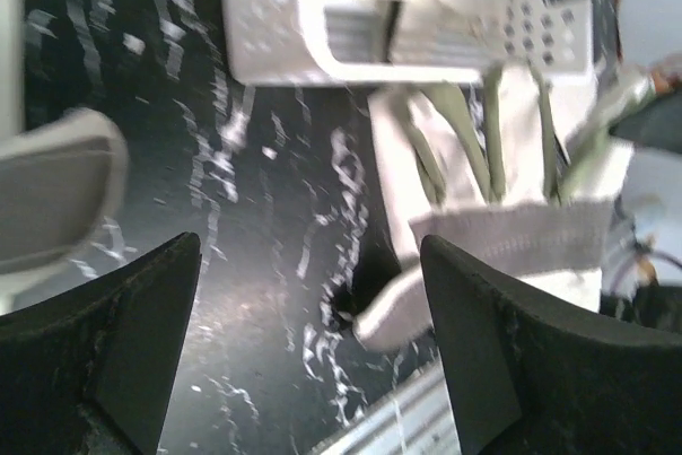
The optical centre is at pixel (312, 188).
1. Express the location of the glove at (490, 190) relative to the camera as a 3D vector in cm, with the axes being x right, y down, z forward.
(10.7, 0.1, 26.6)
